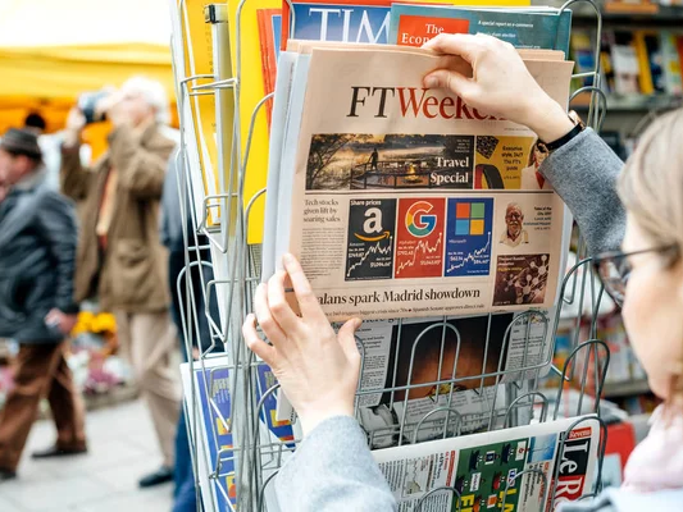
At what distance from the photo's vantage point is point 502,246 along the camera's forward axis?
1.05m

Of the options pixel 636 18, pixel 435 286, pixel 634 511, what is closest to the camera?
pixel 634 511

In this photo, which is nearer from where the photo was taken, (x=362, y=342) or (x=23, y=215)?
(x=362, y=342)

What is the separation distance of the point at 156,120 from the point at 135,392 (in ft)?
7.06

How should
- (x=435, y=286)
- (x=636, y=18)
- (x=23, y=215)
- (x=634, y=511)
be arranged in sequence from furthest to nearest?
(x=23, y=215)
(x=636, y=18)
(x=435, y=286)
(x=634, y=511)

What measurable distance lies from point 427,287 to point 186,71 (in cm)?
42

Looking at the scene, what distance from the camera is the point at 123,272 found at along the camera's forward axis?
3.61m

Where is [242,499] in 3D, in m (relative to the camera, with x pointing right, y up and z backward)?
(-0.13, -0.32, -1.04)

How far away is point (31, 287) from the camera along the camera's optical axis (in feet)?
12.3

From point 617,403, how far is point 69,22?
10.8 feet

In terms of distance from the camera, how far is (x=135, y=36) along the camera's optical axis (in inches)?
168

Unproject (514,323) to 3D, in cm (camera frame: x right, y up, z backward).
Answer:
(24, -9, -113)

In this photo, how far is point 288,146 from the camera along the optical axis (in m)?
0.90

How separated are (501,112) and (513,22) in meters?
0.13

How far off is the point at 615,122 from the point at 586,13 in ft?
1.79

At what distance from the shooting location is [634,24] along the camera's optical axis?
3.12 m

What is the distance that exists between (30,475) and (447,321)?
3296 millimetres

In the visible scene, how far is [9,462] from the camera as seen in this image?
12.3 ft

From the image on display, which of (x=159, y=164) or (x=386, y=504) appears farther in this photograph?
(x=159, y=164)

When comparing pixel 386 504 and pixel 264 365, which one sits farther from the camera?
pixel 264 365

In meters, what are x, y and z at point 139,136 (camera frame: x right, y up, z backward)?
(-0.90, 0.54, -3.60)

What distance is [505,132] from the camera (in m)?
1.03

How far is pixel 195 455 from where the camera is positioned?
121 centimetres
